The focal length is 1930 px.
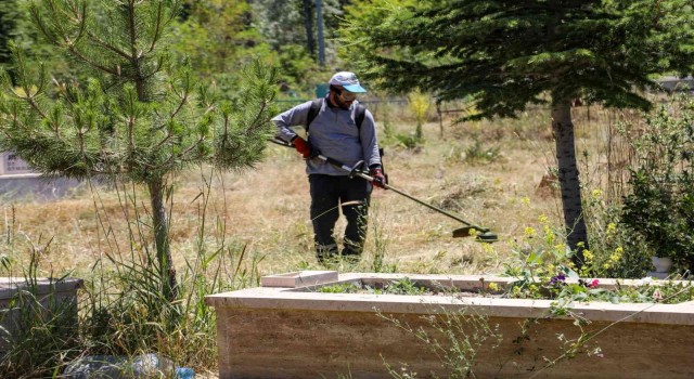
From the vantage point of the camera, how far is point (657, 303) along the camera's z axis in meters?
7.82

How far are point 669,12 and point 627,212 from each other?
1420 millimetres

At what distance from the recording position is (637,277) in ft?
39.1

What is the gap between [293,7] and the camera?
7581cm

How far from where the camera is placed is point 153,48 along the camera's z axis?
407 inches

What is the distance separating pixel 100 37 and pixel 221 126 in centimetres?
81

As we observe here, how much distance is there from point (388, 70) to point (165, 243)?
10.8 ft

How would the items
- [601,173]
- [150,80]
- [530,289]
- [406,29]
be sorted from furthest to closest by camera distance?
[601,173]
[406,29]
[150,80]
[530,289]

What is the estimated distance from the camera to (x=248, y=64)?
10.5 meters

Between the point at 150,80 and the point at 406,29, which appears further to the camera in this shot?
the point at 406,29

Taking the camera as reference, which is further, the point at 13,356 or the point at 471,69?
the point at 471,69

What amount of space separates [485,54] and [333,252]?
190 centimetres

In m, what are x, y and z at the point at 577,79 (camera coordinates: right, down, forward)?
(1.45, -0.69, 12.10)

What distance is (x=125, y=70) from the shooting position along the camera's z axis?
34.3 ft

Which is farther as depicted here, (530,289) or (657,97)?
(657,97)

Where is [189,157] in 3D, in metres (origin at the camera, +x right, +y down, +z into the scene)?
(-0.81, -0.16, 9.91)

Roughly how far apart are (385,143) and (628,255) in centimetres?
2197

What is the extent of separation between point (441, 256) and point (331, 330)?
5.14 m

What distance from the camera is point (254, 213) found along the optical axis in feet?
70.9

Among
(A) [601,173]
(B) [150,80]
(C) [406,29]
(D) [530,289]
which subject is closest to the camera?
(D) [530,289]

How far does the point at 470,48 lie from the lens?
499 inches

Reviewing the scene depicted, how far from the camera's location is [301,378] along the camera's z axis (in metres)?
8.54

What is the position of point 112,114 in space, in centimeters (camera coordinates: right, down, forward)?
(-119, -38, 976)
